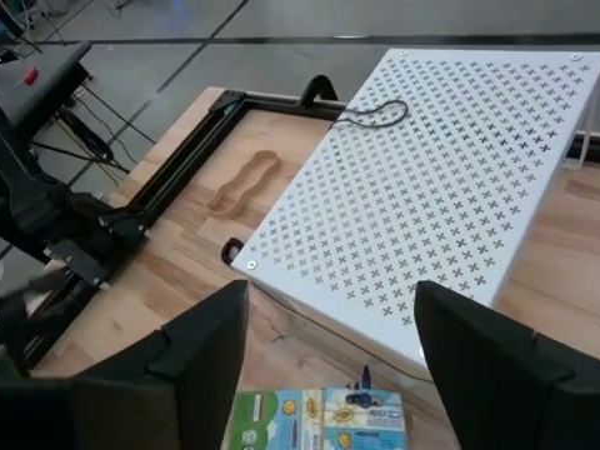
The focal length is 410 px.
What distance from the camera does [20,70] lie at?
107.5 cm

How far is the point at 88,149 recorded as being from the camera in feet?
4.999

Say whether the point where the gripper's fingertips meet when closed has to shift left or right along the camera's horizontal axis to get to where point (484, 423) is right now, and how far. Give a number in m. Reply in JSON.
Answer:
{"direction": "right", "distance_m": 0.025}

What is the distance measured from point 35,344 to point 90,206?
0.228 metres

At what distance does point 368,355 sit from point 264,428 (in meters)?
0.127

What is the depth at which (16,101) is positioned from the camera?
3.088 ft

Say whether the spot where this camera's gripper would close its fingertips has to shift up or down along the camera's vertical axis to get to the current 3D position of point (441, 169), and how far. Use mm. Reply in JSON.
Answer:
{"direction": "up", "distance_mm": 67}

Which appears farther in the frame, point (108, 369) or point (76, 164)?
point (76, 164)

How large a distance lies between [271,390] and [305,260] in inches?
7.09

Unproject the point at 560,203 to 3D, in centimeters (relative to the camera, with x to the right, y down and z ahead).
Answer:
(28.2, -2.4, 44.1)

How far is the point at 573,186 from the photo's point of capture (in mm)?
445

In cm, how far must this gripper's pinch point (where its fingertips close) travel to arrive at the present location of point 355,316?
20.5

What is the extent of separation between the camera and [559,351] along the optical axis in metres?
0.066

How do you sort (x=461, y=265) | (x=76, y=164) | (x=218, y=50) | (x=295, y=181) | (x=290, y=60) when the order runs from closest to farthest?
1. (x=461, y=265)
2. (x=295, y=181)
3. (x=290, y=60)
4. (x=76, y=164)
5. (x=218, y=50)

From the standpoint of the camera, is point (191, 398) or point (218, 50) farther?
point (218, 50)

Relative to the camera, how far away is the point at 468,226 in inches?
12.31

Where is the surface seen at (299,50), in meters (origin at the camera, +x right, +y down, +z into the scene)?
(-0.005, -1.152, 2.677)

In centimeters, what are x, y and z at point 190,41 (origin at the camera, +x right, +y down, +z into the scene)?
(-95.1, -159.0, 349.5)

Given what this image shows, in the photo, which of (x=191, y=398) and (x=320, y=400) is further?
(x=320, y=400)

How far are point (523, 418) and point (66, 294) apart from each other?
2.417 feet

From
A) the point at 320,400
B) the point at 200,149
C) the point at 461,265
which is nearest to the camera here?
the point at 461,265

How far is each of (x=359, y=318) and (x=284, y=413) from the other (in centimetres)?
15.6

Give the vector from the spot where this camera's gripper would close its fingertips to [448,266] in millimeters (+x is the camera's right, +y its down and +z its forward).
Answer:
(101, 12, 191)

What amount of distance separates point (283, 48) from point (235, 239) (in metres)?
2.523

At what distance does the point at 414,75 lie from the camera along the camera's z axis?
44.1 cm

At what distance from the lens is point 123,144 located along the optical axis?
2858 millimetres

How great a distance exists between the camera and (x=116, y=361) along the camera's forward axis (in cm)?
6.3
